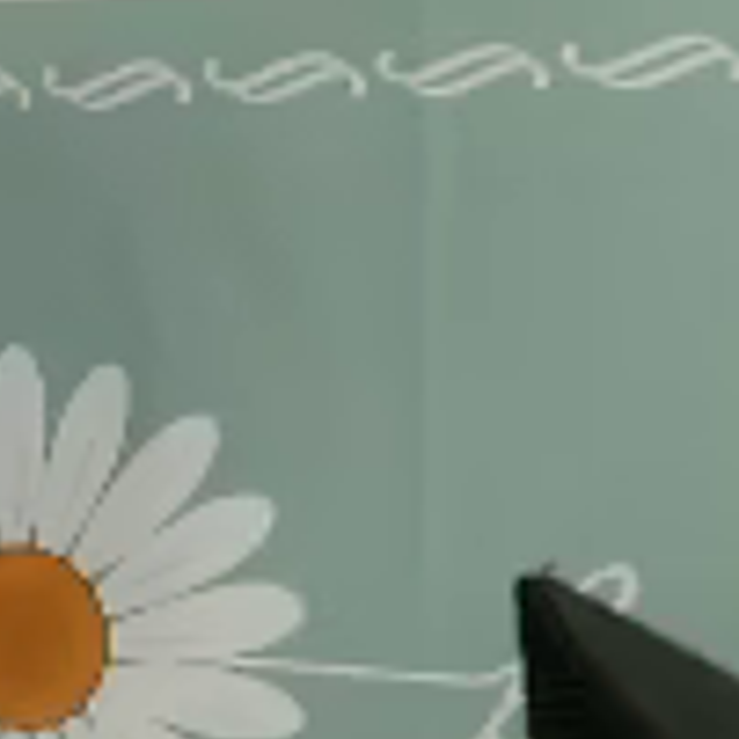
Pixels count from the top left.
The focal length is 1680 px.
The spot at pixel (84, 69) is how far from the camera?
33.8 centimeters

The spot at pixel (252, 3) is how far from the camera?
32.9 centimeters

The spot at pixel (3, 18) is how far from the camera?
34.2 centimeters

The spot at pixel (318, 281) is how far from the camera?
32.8 centimeters

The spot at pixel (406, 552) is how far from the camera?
32.4 centimeters

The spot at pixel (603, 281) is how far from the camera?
31.4 centimeters

